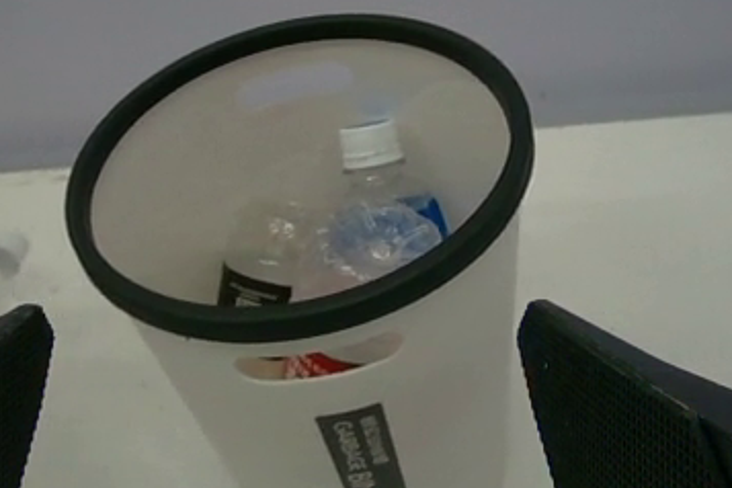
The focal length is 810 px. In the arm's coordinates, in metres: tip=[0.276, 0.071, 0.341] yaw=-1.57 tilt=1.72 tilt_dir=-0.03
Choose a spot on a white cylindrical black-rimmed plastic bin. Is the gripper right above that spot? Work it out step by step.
White cylindrical black-rimmed plastic bin: pixel (368, 466)
Where the gripper would land: below the image
Offset right in the image ≈ -0.011 m
Offset up in the image ≈ 0.085 m
Image right, in the arm's axes = (cos(yaw), sin(yaw)) = (cos(-1.57), sin(-1.57)) = (0.001, -1.000)
Image up, in the arm's axes = (-sin(yaw), cos(yaw)) = (1.000, 0.001)
Move = offset right × image right + offset up × image up = -0.011 × (0.001, -1.000) + 0.085 × (1.000, 0.001) = (0.085, 0.011) m
Goal = tip + move = (0.276, 0.071) + (0.085, 0.011) = (0.361, 0.082) m
Length of the move = √(0.085² + 0.011²) = 0.086 m
Lined up (within 0.02 m)? 0.086 ≥ 0.02, so no
